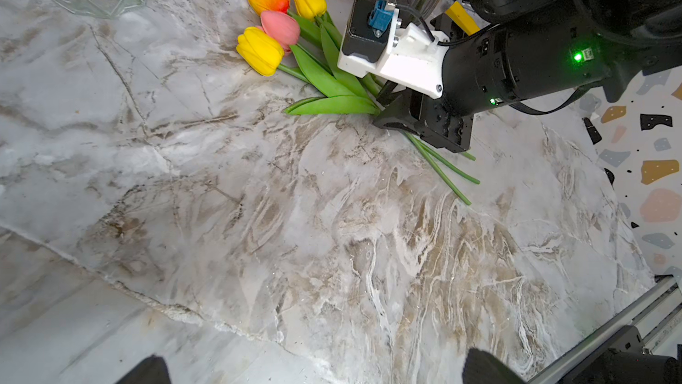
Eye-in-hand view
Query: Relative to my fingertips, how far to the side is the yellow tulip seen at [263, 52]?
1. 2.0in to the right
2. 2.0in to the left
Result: 2
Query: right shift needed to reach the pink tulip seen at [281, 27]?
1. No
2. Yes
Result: 1
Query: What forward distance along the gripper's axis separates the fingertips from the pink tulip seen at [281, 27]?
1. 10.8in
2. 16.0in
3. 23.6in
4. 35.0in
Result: 1
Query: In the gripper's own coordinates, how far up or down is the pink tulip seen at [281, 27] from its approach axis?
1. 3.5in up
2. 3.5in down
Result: 1
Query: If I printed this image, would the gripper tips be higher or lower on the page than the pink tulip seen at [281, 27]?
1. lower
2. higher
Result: 1
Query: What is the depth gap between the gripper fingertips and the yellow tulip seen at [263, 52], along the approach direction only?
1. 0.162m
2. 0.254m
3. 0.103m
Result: 2
